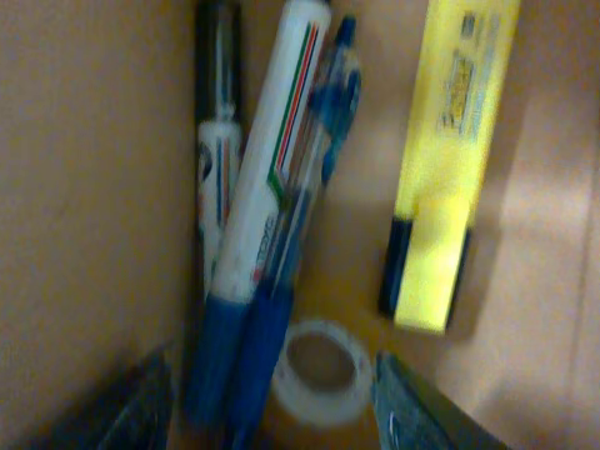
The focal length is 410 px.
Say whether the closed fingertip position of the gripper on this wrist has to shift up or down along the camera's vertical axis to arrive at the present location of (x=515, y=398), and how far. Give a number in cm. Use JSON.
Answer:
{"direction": "down", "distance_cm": 2.8}

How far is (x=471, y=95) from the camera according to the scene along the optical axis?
0.411 feet

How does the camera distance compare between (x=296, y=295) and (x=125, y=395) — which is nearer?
(x=125, y=395)

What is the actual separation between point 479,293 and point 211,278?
93mm

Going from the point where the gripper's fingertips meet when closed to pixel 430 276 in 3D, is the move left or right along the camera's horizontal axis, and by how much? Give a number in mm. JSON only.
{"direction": "right", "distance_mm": 47}

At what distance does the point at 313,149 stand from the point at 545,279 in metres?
0.09

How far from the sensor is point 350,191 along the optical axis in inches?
5.69

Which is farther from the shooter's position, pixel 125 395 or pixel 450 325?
pixel 450 325

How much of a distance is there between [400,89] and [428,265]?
0.197 feet

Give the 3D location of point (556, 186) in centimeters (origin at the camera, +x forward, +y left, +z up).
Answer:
(14.1, -8.6, 1.3)

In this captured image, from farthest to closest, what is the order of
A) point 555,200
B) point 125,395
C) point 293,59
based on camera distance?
1. point 555,200
2. point 293,59
3. point 125,395

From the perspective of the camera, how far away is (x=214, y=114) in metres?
0.13

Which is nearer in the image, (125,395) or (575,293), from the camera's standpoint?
(125,395)

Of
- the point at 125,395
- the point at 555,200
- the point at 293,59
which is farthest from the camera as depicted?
the point at 555,200

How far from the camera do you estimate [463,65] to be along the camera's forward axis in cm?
12.5

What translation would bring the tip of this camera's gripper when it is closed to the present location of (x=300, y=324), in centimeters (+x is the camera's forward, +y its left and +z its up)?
(5.2, -0.6, -0.1)

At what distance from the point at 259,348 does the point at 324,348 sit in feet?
0.10

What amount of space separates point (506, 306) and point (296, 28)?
116mm

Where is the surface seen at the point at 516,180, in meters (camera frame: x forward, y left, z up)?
(0.141, -0.073, 0.015)

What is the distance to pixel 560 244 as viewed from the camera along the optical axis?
0.14 m

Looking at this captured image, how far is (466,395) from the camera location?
0.15 m

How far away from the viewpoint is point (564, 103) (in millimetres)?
138

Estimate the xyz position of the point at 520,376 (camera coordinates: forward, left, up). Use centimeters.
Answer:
(14.8, -7.8, -5.4)

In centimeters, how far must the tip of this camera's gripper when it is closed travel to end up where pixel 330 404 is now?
5.6

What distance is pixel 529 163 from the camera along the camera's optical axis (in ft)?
0.46

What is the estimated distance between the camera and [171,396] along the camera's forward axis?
9.5 cm

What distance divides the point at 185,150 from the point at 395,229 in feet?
0.23
